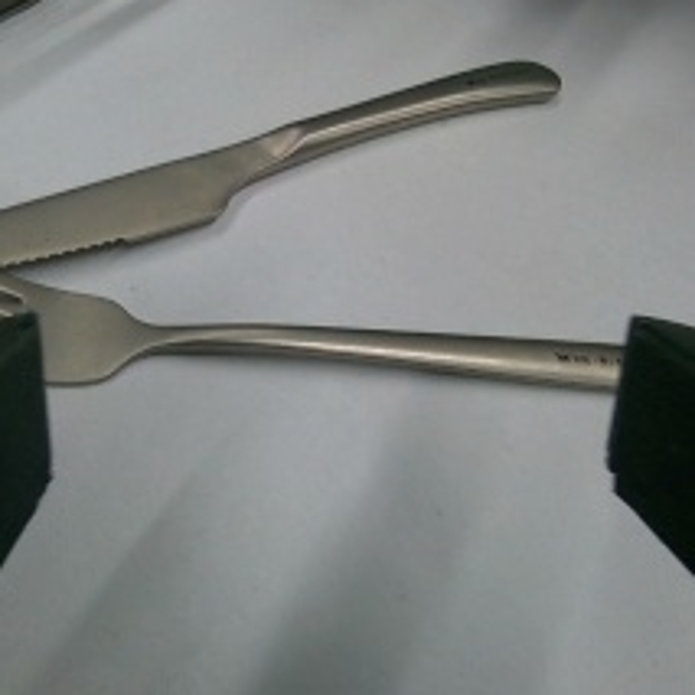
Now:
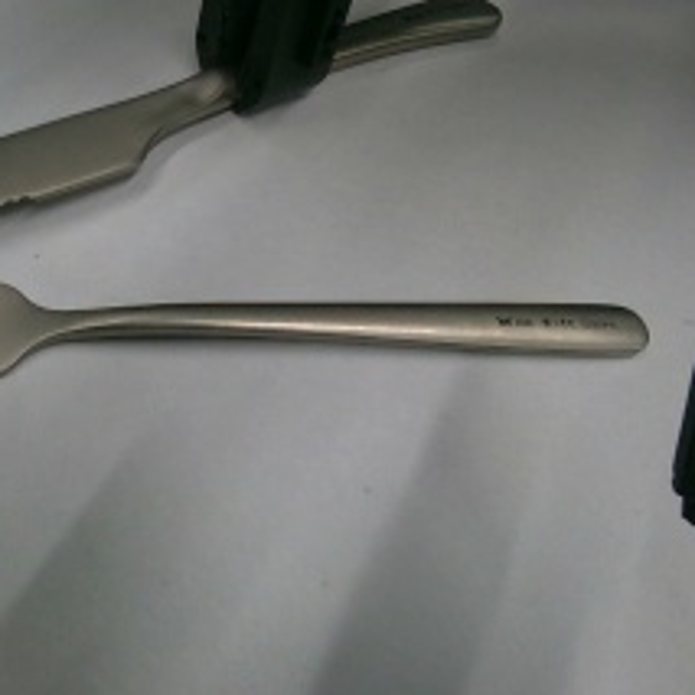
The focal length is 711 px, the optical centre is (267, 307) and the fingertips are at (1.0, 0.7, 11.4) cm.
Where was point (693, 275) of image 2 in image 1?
out of view
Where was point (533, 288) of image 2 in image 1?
[586, 328]
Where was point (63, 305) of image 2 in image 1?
[160, 320]
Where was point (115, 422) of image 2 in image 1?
[203, 428]
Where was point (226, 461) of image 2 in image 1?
[301, 469]
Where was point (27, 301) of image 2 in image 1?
[129, 316]
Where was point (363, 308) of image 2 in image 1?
[430, 338]
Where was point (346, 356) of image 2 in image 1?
[413, 381]
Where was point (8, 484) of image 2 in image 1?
[106, 479]
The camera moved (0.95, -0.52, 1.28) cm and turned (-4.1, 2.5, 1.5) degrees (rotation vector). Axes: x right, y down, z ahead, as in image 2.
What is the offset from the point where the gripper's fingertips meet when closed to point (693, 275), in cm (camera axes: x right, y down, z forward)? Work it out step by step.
In image 1: out of view, so can't triangulate
Depth by eye ≈ 17.8 cm
Right of the camera = (x - centre x) · depth / focal length = (693 - 267) · 17.8 / 711 = 10.7 cm
Down from the camera = (y - centre y) · depth / focal length = (275 - 307) · 17.8 / 711 = -0.8 cm
From the fingertips = (right, down, depth) - fingertips = (10.7, -0.8, 17.8) - (1.0, 0.7, 11.4) = (9.7, -1.5, 6.4) cm
Between the fingers? no
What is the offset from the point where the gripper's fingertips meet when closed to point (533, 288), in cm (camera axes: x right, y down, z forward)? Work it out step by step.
In image 1: (586, 328)
Lens distortion: small
Without the rotation = (586, 328) rotated by (4.1, -2.5, -1.5) degrees = (549, 269)
Parallax in y = 269 - 288 = -19 px
Pixels from centre = 269 - 307 = -38 px
Depth = (focal length · move down - pixels from centre · move ahead) / parallax = (711 · (-0.52) - (-38) · 1.28) / (-19) = (-369.72 - (-48.64)) / (-19) = -321.08 / (-19) = 16.9 cm
Right of the camera = (x - centre x) · depth / focal length = (533 - 267) · 16.9 / 711 = 6.3 cm
Down from the camera = (y - centre y) · depth / focal length = (288 - 307) · 16.9 / 711 = -0.5 cm
From the fingertips = (right, down, depth) - fingertips = (6.3, -0.5, 16.9) - (1.0, 0.7, 11.4) = (5.3, -1.2, 5.5) cm
Between the fingers? no
